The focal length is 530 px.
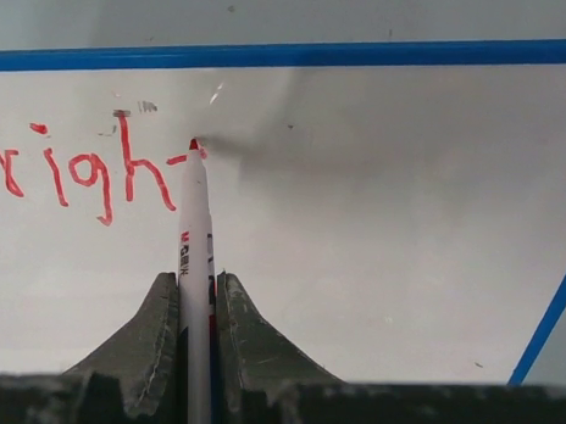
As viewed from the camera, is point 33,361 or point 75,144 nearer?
point 75,144

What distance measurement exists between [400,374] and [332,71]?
0.160 m

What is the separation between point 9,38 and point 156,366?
1.169 ft

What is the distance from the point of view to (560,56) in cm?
15.3

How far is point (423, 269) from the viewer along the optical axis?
21.0cm

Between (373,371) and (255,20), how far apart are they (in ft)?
0.753

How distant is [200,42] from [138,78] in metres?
0.199

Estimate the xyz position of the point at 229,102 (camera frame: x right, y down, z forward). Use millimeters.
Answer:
(-17, -34, 165)

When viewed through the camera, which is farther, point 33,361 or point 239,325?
point 33,361

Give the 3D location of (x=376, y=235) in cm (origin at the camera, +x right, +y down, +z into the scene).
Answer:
(3.3, 0.9, 20.0)

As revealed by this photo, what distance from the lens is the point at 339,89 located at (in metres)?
0.161

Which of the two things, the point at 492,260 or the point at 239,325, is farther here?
the point at 492,260

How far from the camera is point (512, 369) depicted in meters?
0.248

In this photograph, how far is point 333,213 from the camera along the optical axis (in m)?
0.194

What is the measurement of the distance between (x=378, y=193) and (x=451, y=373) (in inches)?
4.47

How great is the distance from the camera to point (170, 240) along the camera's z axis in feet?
0.678

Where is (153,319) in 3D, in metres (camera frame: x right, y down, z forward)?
(-0.026, 0.021, 0.101)

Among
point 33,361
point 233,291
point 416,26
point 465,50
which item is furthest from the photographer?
point 416,26

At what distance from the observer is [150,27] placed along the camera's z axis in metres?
0.349

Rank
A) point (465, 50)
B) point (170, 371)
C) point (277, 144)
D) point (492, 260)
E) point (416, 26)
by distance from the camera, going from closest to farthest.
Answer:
point (170, 371)
point (465, 50)
point (277, 144)
point (492, 260)
point (416, 26)

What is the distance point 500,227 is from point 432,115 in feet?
0.176

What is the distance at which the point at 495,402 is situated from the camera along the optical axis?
0.036 m

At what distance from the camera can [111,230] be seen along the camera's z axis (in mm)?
204
